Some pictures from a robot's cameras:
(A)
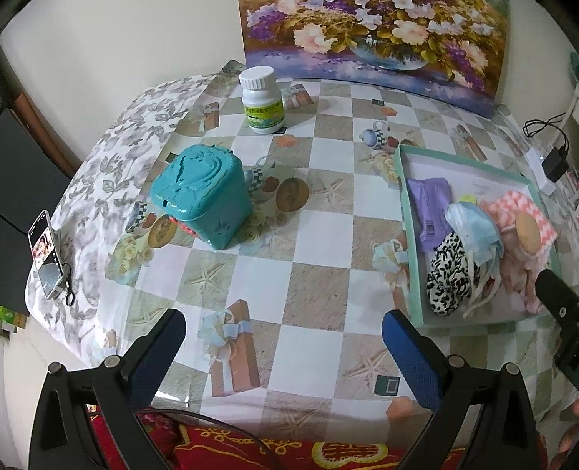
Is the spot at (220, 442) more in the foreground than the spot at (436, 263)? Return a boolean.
true

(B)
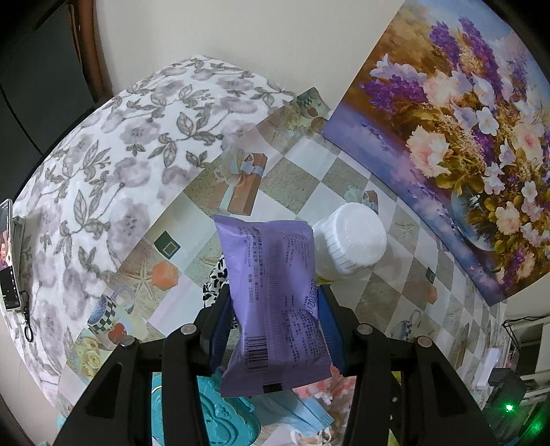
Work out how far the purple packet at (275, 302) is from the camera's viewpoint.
10.1 cm

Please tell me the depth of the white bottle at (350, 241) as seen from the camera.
14.2 cm

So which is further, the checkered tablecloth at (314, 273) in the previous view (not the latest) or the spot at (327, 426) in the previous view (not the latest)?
the checkered tablecloth at (314, 273) in the previous view (not the latest)

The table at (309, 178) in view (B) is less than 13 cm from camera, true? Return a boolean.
false

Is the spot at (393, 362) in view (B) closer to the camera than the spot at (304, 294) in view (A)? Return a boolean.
true

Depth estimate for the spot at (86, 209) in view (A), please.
32.6 cm

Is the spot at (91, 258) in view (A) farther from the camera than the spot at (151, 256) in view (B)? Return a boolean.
true

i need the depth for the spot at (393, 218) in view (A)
26.6 cm

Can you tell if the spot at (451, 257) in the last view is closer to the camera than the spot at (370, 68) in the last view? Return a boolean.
false

